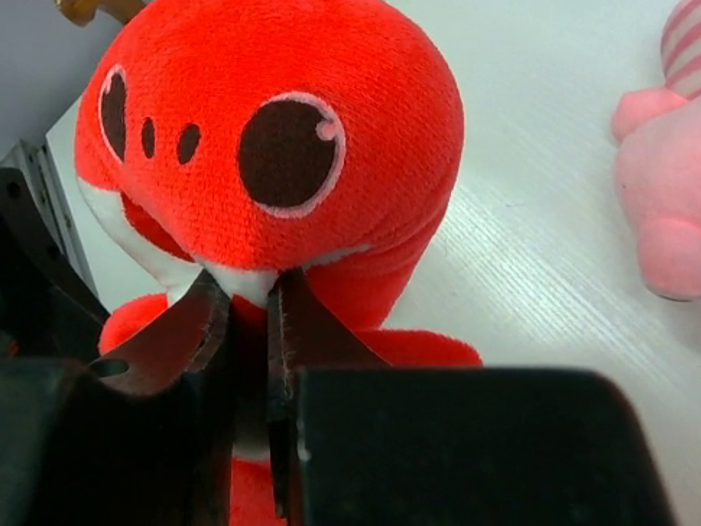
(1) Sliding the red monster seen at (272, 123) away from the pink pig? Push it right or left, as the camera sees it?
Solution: Left
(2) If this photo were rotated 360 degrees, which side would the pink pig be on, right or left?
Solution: Right
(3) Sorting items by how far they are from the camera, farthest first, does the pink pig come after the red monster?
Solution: No
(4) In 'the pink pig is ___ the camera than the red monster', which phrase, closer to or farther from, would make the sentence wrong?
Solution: Closer to
